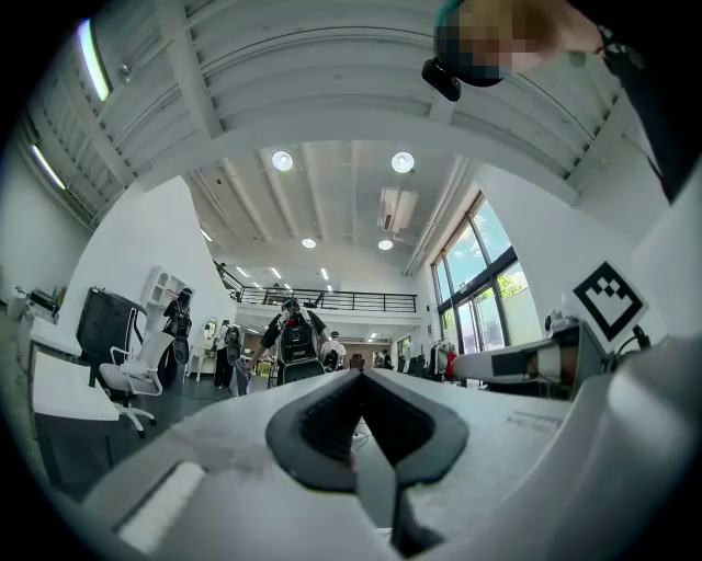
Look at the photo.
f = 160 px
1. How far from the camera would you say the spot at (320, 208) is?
547.1 cm
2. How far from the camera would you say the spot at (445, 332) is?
455.3 cm
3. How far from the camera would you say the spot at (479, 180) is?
261.6 cm
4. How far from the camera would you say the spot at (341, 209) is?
550.6 cm
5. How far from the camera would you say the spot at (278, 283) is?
750.4 cm
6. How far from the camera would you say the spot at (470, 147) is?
85.6 cm
